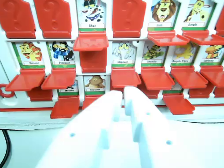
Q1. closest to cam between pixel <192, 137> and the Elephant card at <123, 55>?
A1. Elephant card at <123, 55>

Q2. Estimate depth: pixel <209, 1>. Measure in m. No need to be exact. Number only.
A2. 0.13

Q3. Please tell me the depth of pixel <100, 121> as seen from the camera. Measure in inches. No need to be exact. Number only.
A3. 3

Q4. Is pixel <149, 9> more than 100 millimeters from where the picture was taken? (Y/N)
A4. Y

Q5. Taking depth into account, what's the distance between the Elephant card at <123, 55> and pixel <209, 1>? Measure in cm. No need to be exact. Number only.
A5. 9

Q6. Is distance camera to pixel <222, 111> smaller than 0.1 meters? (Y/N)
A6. N

